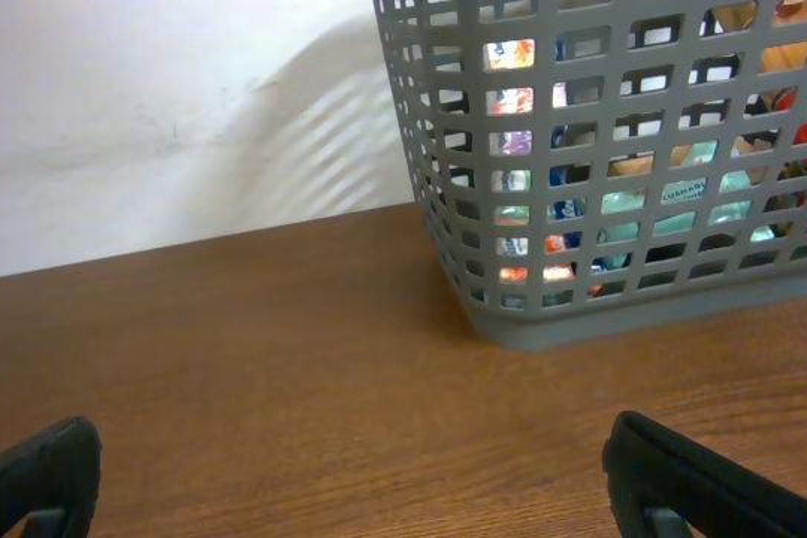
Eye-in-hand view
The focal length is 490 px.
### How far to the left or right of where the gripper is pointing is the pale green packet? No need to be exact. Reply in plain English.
Looks like 19 cm to the right.

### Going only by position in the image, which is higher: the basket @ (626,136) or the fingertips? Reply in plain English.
The basket @ (626,136) is higher in the image.

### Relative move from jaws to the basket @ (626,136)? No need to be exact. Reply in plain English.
It's 14 cm to the right, 2 cm up and 20 cm forward.

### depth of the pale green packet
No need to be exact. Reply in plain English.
It's about 29 cm away.

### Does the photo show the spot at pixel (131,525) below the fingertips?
Yes.

